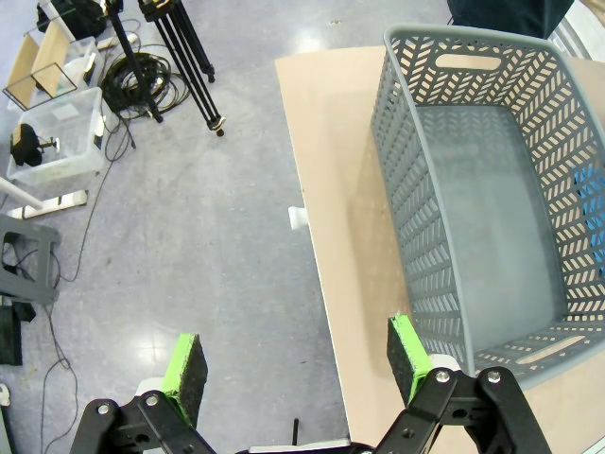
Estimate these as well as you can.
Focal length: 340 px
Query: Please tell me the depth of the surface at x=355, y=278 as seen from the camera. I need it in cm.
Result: approx. 32.7 cm
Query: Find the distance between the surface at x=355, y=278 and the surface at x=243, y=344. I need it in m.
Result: approx. 0.920 m
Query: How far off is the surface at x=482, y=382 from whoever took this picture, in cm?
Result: approx. 8.5 cm
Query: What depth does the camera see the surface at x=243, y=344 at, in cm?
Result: approx. 113.5 cm
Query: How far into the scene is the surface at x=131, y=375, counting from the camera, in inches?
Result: approx. 43.1 in
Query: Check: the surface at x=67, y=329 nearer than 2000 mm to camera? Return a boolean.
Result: true
